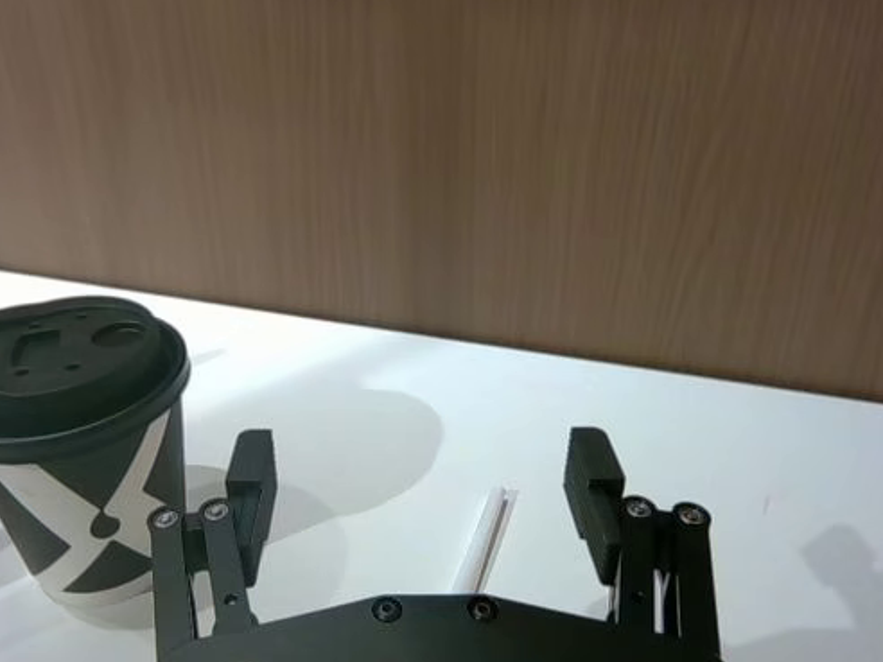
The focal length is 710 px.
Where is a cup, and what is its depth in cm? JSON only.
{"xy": [69, 445], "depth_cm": 23.2}
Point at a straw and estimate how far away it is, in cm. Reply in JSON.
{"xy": [490, 528], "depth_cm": 31.6}
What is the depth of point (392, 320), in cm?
47.6
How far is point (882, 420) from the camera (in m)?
0.377
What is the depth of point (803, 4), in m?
0.318
